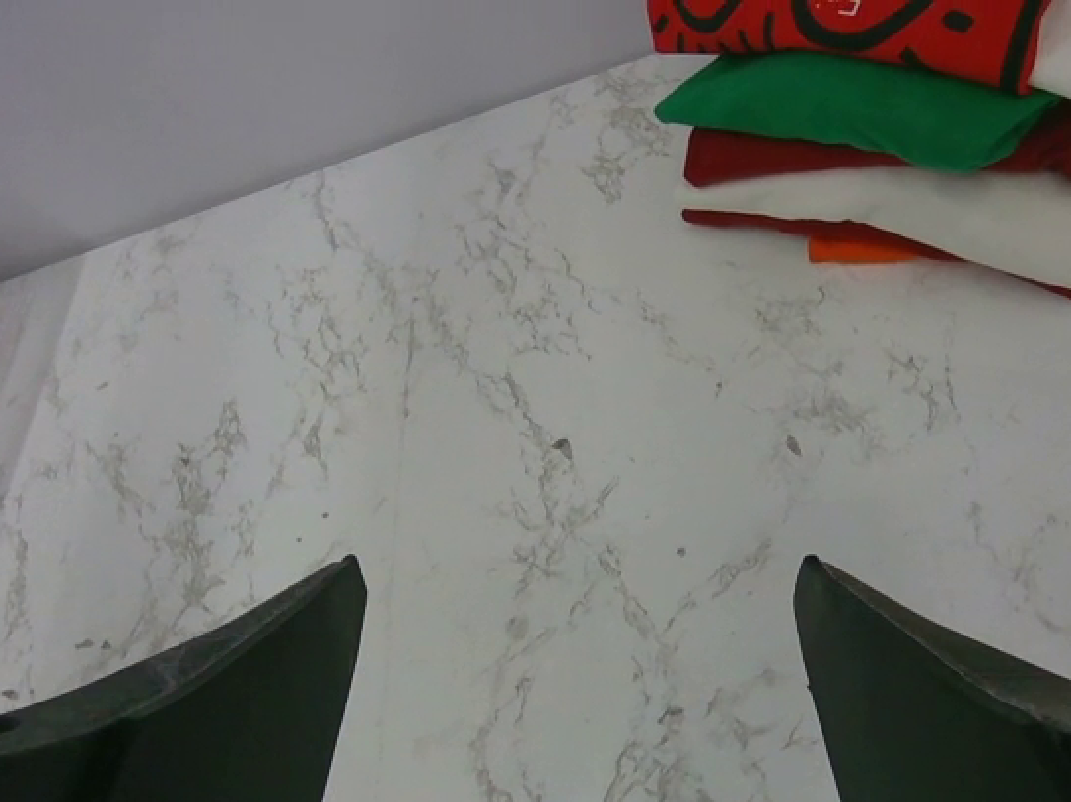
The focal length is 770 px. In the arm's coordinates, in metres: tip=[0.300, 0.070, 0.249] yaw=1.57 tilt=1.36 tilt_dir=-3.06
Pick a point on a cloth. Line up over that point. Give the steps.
Cloth: at (941, 123)
Where the gripper would land: (763, 750)
Gap right in the picture ≈ 0.117 m
Gap up in the picture ≈ 0.221 m
Picture right, in the arm's axes = (cos(yaw), sin(yaw)) = (cos(1.57), sin(1.57)) = (0.001, 1.000)
Picture up, in the arm's axes = (-sin(yaw), cos(yaw)) = (-1.000, 0.001)
Move = gap right × picture right + gap up × picture up = 0.117 × (0.001, 1.000) + 0.221 × (-1.000, 0.001) = (-0.221, 0.117) m
Target = tip + move = (0.300, 0.070) + (-0.221, 0.117) = (0.079, 0.187) m
Distance to move = √((-0.221)² + 0.117²) = 0.250 m
Lined up to begin with (within 0.02 m)? 0.250 ≥ 0.02, so no
